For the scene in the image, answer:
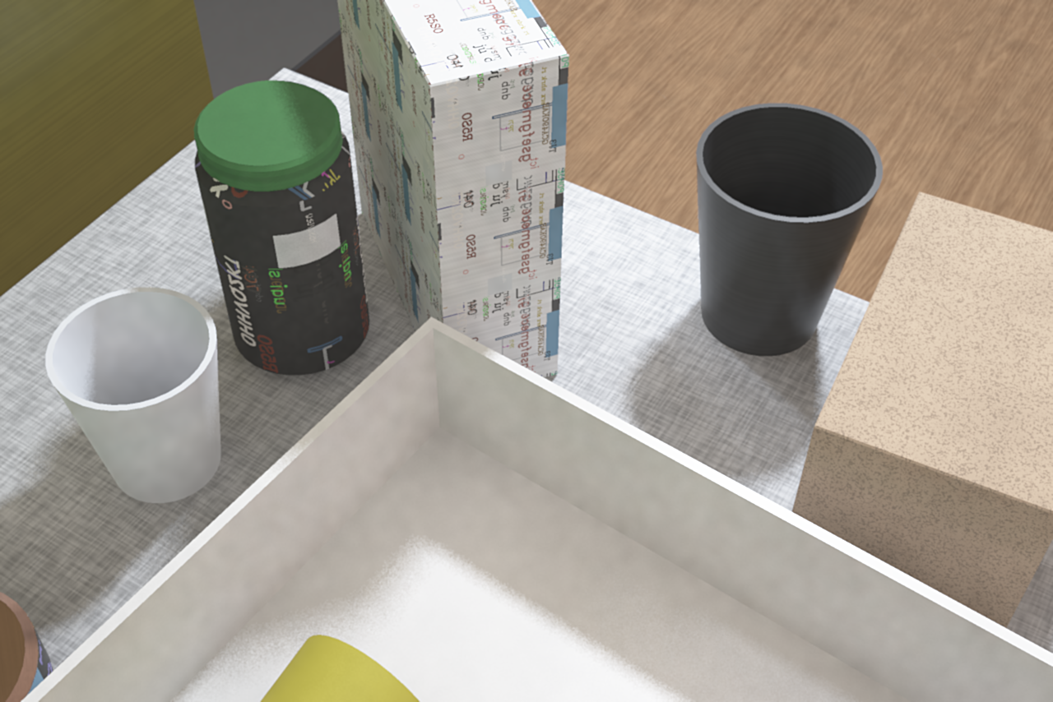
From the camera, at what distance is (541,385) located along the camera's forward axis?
23.13 inches

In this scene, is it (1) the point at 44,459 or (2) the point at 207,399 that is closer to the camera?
(2) the point at 207,399

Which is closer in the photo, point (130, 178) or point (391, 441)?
point (391, 441)

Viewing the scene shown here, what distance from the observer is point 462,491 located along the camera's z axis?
0.637m

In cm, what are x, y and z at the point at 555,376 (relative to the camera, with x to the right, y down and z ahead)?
(1.5, 1.3, 69.1)

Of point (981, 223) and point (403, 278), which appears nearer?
point (981, 223)

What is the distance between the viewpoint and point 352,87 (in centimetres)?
69.5

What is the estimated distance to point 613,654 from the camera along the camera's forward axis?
1.901ft

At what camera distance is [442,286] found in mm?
614

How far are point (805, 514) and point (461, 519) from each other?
15.8cm

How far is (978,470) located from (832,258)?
0.147 metres

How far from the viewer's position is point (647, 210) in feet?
7.081

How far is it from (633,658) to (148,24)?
1.747 feet

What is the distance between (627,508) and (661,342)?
12.9 centimetres

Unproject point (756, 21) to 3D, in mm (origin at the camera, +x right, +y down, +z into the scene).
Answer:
(432, -618, 2516)

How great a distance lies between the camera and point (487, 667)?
0.575m

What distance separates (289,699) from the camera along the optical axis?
19.30 inches

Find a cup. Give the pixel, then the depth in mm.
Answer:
[138, 367], 641 mm
